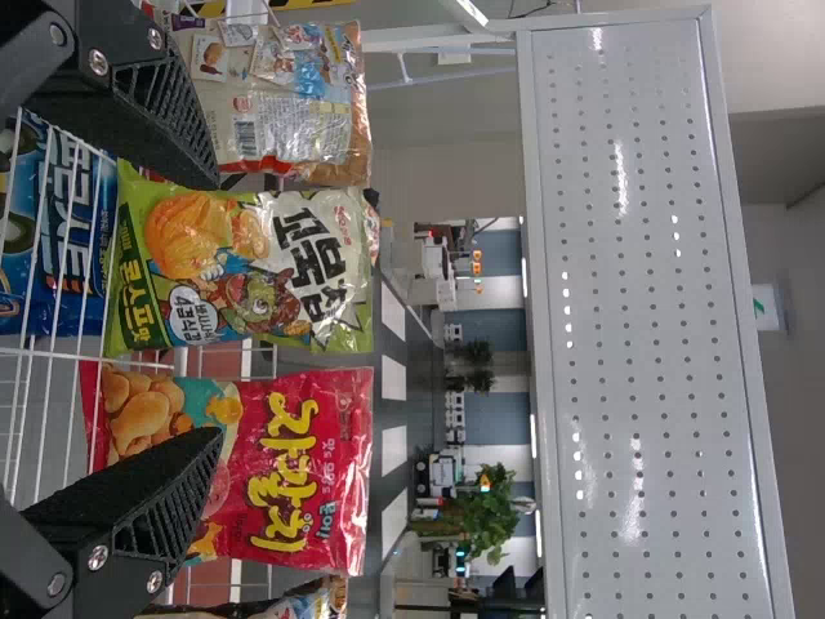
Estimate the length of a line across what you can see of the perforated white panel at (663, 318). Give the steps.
True size ≈ 19.1 cm
Edge pixels: (531, 327), (752, 312)
Size in the image = √((752 - 531)² + (327 - 312)²) = 222 px
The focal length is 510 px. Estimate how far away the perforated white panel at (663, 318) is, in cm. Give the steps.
Distance from the camera = focal length × true size / size in the image = 510 × 19.1 / 222 = 43.9 cm
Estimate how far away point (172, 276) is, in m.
0.406
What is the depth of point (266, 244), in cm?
44.1
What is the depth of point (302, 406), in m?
0.427
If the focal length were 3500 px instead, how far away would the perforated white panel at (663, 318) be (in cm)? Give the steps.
Distance from the camera = focal length × true size / size in the image = 3500 × 19.1 / 222 = 301.1 cm
